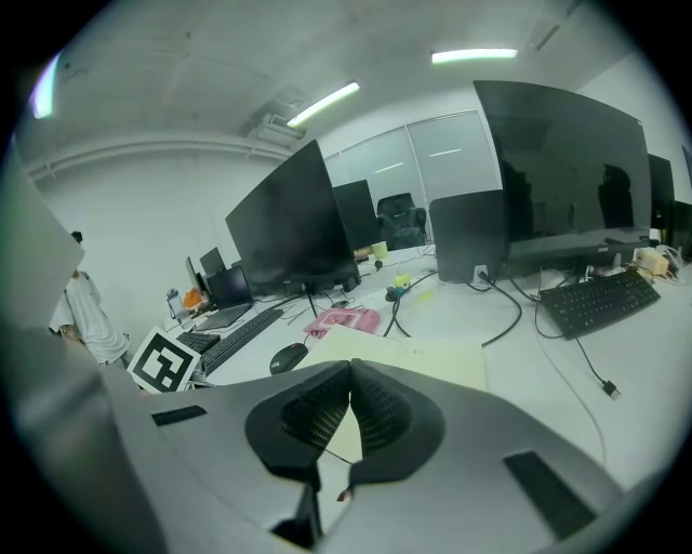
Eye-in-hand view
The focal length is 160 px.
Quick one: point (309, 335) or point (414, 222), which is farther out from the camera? point (414, 222)
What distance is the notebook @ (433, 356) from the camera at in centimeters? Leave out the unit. 22.8
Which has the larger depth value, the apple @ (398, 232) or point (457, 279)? Not in view
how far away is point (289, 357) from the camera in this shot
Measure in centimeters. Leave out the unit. 31.7
